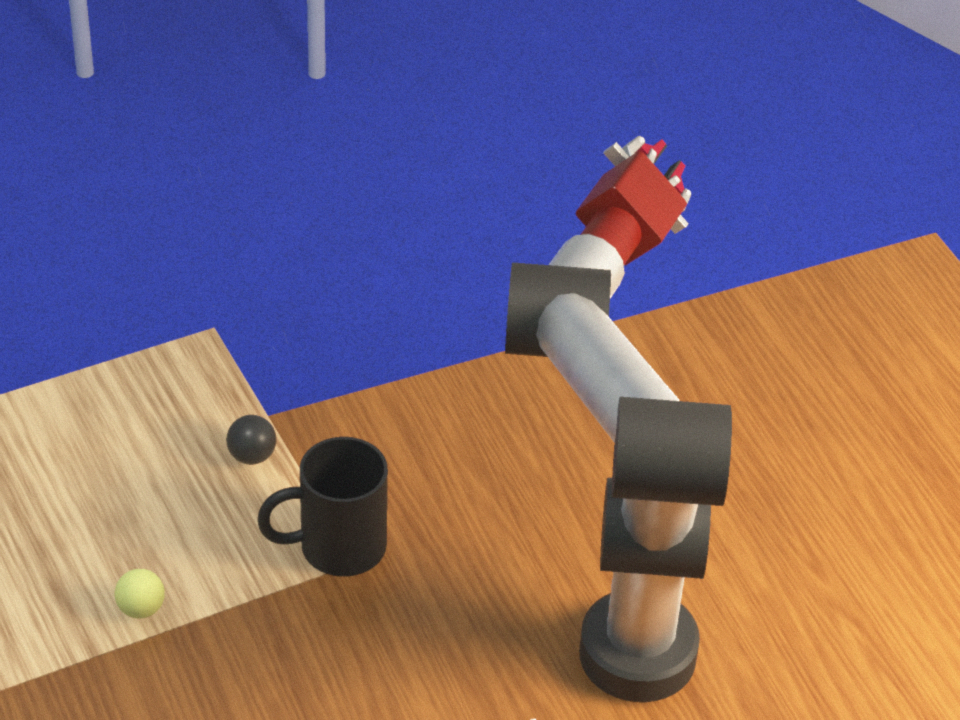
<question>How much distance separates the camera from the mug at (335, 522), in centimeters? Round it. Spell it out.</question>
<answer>One hundred eighty-nine centimetres.</answer>
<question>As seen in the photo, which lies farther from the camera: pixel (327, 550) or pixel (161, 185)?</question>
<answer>Pixel (161, 185).</answer>
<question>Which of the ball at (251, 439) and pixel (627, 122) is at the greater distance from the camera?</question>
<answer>Pixel (627, 122).</answer>
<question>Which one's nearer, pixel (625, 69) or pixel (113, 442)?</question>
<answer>Pixel (113, 442).</answer>
